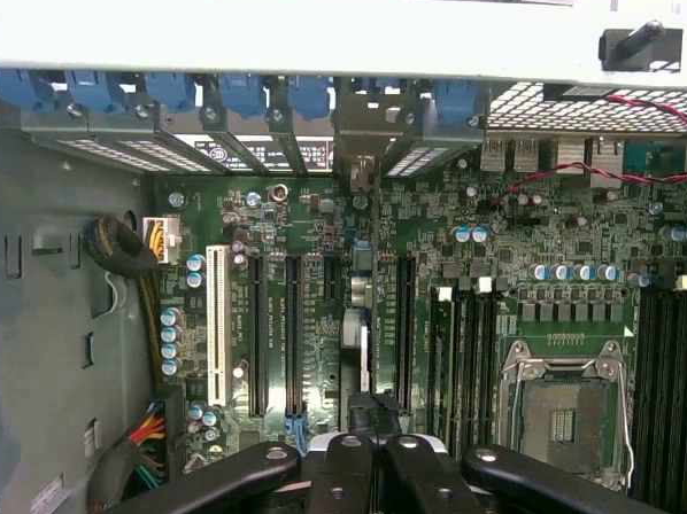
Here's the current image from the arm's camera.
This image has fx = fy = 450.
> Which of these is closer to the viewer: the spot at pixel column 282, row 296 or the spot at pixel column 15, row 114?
spot at pixel column 15, row 114
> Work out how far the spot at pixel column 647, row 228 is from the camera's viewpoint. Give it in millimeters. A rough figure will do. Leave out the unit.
256
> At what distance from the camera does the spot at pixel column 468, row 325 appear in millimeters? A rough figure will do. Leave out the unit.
254
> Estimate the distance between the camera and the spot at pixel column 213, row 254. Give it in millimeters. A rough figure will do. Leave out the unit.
238
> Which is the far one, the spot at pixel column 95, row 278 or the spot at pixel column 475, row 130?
spot at pixel column 95, row 278
